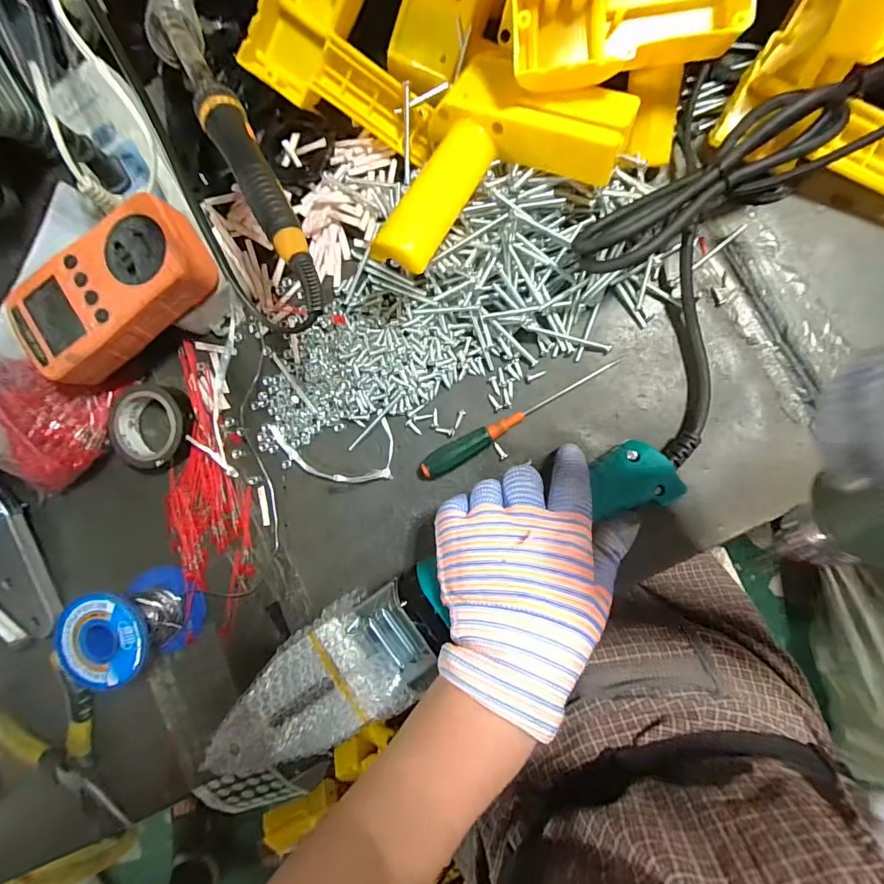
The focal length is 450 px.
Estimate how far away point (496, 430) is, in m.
0.290
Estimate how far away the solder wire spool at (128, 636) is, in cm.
31.2
